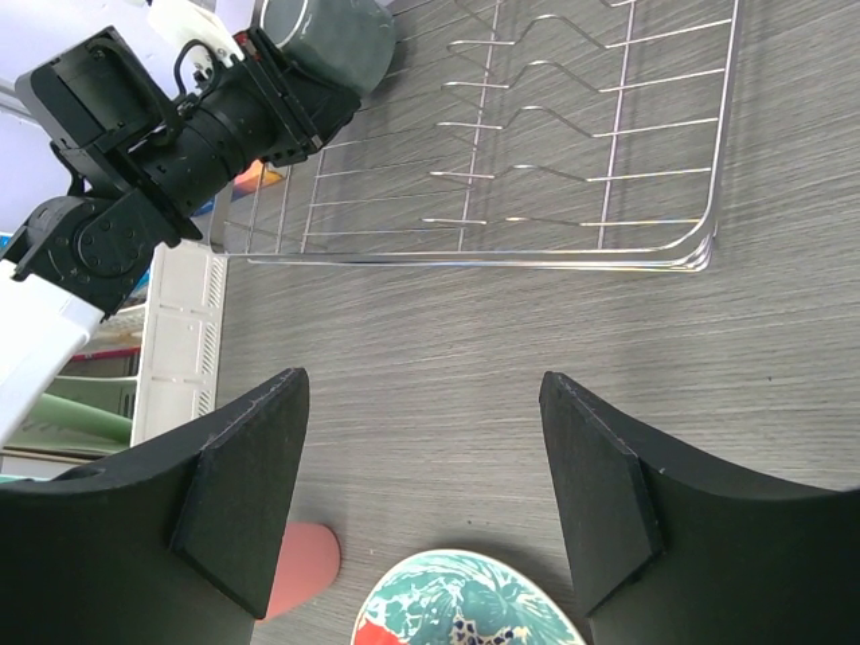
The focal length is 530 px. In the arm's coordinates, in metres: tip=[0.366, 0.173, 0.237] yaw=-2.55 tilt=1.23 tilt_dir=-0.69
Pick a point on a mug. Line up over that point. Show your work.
Mug: at (328, 40)
Spot straight below the gripper: (659, 423)
Gap right in the image ≈ -0.191 m
Gap up in the image ≈ 0.304 m
Image right, in the arm's axes = (cos(yaw), sin(yaw)) = (cos(-2.55), sin(-2.55)) = (-0.830, -0.558)
Image up, in the arm's axes = (-sin(yaw), cos(yaw)) = (0.558, -0.830)
Move = gap right × image right + gap up × image up = -0.191 × (-0.830, -0.558) + 0.304 × (0.558, -0.830) = (0.328, -0.146) m
Target = tip + move = (0.366, 0.173) + (0.328, -0.146) = (0.694, 0.027) m
Distance to move = √(0.328² + (-0.146)²) = 0.359 m
Lined up before the move (within 0.02 m)? 0.359 ≥ 0.02, so no
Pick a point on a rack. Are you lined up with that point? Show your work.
Rack: at (591, 163)
Spot straight below the gripper: (659, 423)
Gap right in the image ≈ -0.025 m
Gap up in the image ≈ 0.180 m
Image right, in the arm's axes = (cos(yaw), sin(yaw)) = (cos(-2.55), sin(-2.55)) = (-0.830, -0.558)
Image up, in the arm's axes = (-sin(yaw), cos(yaw)) = (0.558, -0.830)
Move = gap right × image right + gap up × image up = -0.025 × (-0.830, -0.558) + 0.180 × (0.558, -0.830) = (0.121, -0.135) m
Target = tip + move = (0.366, 0.173) + (0.121, -0.135) = (0.487, 0.038) m
Distance to move = √(0.121² + (-0.135)²) = 0.181 m
Lined up (within 0.02 m)? 0.181 ≥ 0.02, so no
